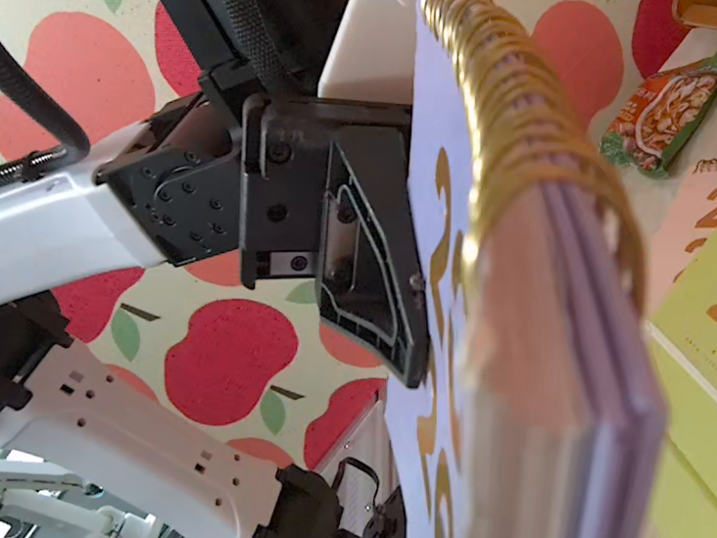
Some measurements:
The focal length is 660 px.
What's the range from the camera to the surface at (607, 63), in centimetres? 73.1 centimetres.
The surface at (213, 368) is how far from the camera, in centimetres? 92.5 centimetres.
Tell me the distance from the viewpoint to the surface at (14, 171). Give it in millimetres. 366 millimetres.
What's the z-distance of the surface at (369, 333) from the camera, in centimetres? 20.3 centimetres.
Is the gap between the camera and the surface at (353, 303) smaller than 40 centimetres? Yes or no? Yes.
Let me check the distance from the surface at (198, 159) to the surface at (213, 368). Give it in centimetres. 66.4 centimetres.
